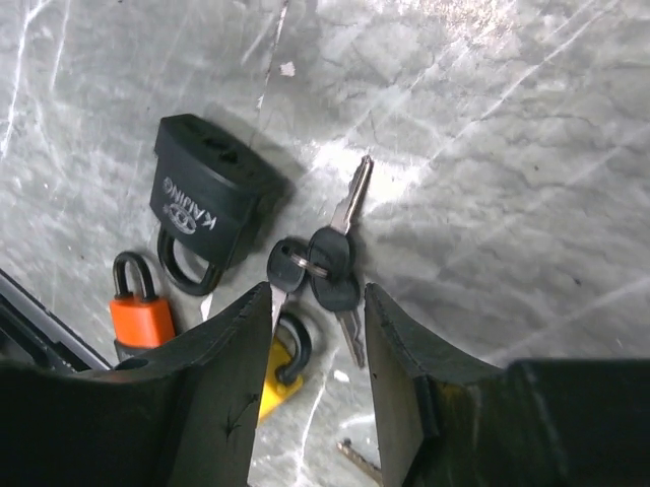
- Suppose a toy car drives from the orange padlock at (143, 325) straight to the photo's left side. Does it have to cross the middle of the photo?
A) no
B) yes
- A
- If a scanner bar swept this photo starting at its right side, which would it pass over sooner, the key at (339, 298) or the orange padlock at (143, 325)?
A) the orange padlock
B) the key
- B
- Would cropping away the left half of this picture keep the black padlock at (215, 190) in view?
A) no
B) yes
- A
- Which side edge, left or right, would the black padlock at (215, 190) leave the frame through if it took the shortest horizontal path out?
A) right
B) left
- B
